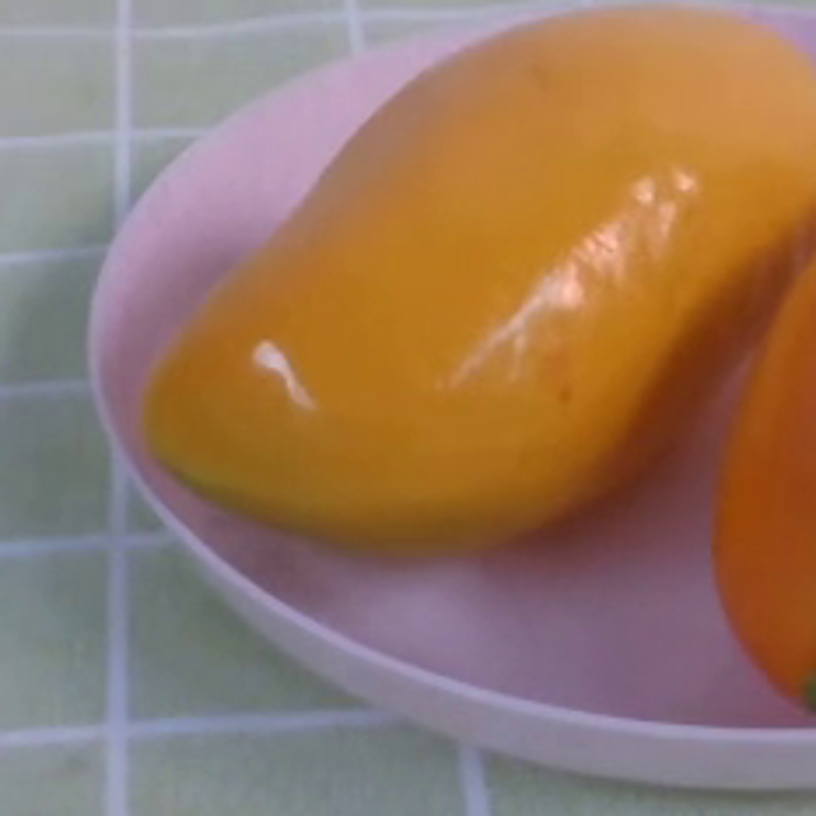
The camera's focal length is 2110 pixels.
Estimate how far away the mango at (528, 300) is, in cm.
29.9
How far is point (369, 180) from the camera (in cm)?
29.1
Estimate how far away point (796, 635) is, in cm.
25.5
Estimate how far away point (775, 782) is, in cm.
26.1
